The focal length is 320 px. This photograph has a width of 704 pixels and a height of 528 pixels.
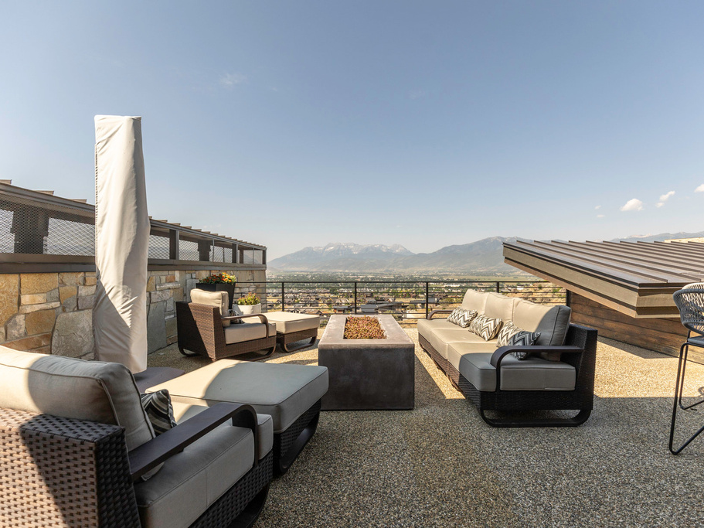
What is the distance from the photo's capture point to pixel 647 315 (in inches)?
124

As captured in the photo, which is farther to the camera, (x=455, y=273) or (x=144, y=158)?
(x=455, y=273)

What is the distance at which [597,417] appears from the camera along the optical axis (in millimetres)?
2544

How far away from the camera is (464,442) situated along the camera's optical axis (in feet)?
7.15

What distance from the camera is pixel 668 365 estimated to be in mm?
3850

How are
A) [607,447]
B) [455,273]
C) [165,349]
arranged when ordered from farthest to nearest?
[455,273]
[165,349]
[607,447]

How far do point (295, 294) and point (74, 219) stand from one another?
13.5ft

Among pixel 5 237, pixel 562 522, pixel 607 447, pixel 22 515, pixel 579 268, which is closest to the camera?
pixel 22 515

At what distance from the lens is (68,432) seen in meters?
0.83

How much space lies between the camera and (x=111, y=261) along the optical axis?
89.9 inches

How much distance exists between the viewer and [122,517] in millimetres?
877

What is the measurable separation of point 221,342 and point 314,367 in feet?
6.63

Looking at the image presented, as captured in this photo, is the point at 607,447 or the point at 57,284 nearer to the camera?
the point at 607,447

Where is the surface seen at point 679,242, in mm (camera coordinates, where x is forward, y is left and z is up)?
(7092, -7446, 483)

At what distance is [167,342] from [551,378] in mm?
4941

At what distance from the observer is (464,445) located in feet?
7.01

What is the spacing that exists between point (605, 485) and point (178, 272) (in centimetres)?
547

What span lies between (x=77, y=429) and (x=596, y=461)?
2.57 metres

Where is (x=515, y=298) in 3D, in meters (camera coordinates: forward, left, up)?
(3.41, -1.76, -0.38)

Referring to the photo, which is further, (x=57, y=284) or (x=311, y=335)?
(x=311, y=335)

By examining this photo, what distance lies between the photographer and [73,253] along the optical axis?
332 cm

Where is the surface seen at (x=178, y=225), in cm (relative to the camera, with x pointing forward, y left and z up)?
(517, 270, 60)

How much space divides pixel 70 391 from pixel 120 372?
0.11 meters
